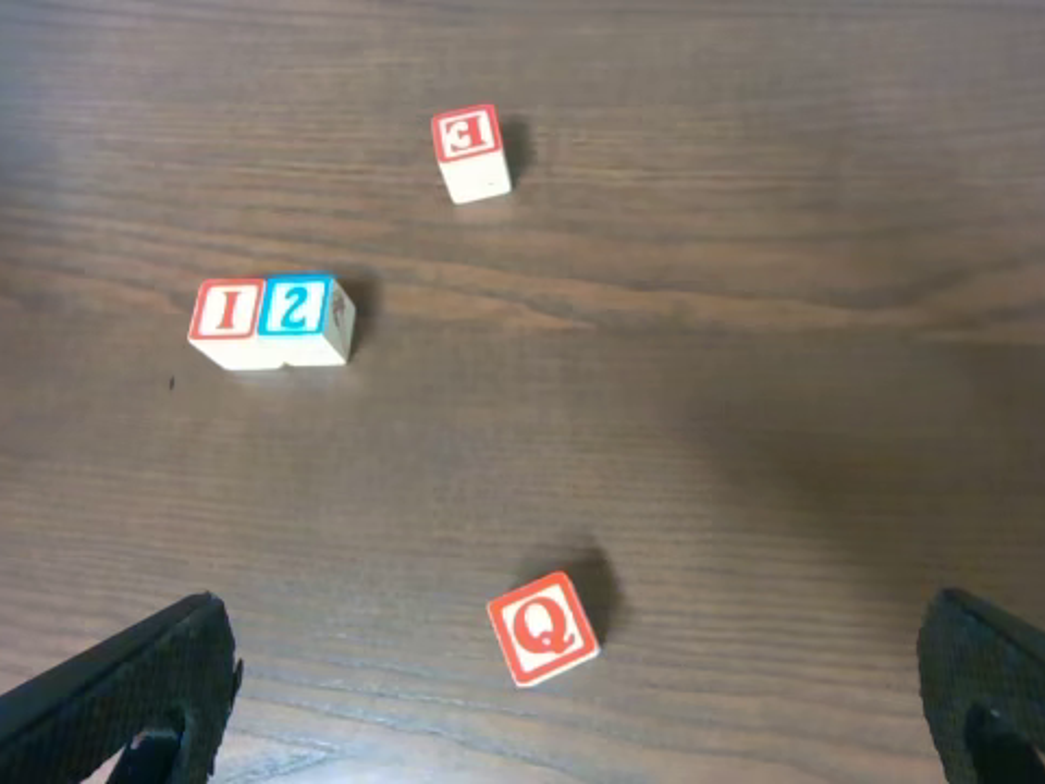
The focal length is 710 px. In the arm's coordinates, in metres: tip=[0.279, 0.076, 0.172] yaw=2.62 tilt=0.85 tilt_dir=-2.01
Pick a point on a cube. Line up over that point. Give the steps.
Cube: at (469, 142)
Going straight down, the gripper lands at: (615, 685)
Offset right in the image ≈ -0.060 m
Offset up in the image ≈ 0.229 m
Image right, in the arm's axes = (cos(yaw), sin(yaw)) = (cos(2.62), sin(2.62)) = (-0.867, 0.498)
Image up, in the arm's axes = (-sin(yaw), cos(yaw)) = (-0.498, -0.867)
Move = offset right · image right + offset up · image up = -0.060 · (-0.867, 0.498) + 0.229 · (-0.498, -0.867) = (-0.062, -0.228) m
Target = tip + move = (0.279, 0.076) + (-0.062, -0.228) = (0.217, -0.152) m
Distance to move = √((-0.062)² + (-0.228)²) = 0.236 m
Lined up already (within 0.02 m)? 0.236 ≥ 0.02, so no
